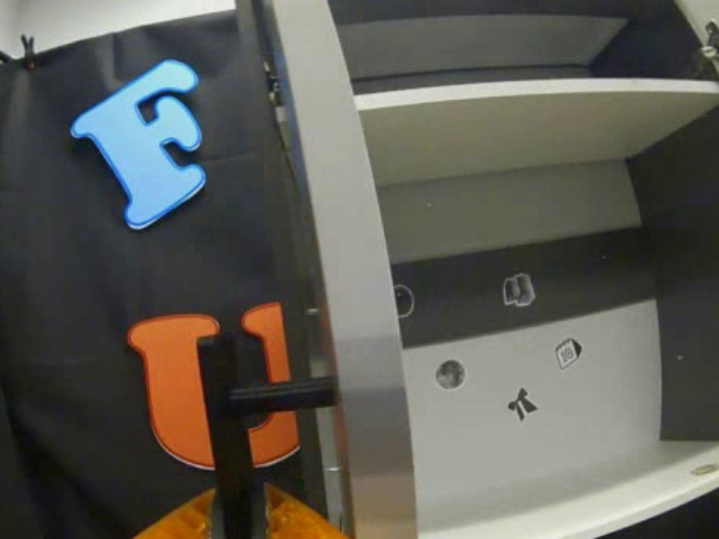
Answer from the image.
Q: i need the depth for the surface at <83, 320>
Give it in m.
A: 0.663 metres
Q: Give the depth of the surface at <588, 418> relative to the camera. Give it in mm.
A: 613 millimetres
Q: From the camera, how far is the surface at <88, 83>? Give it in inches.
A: 29.3 inches
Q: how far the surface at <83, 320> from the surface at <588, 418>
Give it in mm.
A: 752 millimetres
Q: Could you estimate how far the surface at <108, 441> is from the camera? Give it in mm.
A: 643 millimetres
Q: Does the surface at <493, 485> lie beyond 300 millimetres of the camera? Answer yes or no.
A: yes
